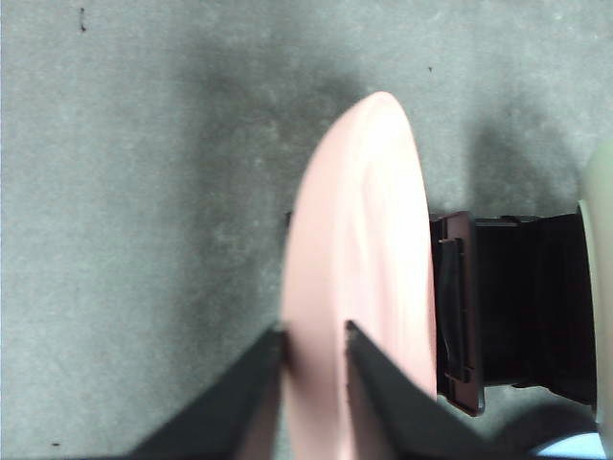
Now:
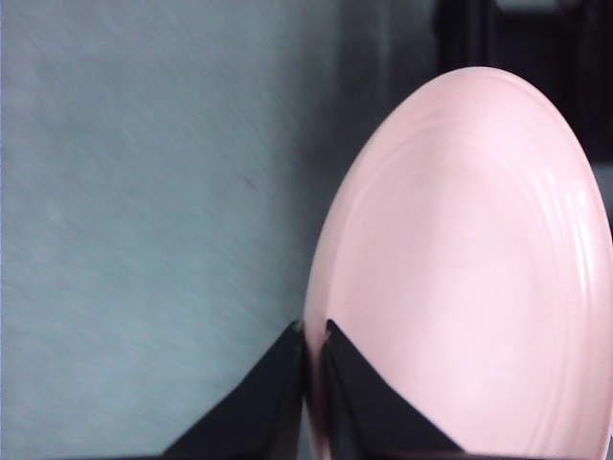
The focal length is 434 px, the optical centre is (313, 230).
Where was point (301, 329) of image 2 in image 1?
on the gripper
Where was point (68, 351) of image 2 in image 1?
out of view
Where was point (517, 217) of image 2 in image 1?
out of view
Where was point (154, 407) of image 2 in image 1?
out of view
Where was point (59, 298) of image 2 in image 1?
out of view
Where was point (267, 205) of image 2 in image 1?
out of view
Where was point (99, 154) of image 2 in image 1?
out of view
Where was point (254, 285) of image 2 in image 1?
out of view
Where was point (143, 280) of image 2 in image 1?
out of view
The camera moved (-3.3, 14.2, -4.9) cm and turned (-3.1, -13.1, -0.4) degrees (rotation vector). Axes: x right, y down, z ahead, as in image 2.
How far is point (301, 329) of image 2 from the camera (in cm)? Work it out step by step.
Match in image 1: it moves with the camera, so can't triangulate
Depth ≈ 11.5 cm
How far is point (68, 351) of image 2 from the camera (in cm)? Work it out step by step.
Match in image 1: out of view, so can't triangulate
Depth ≈ 31.9 cm
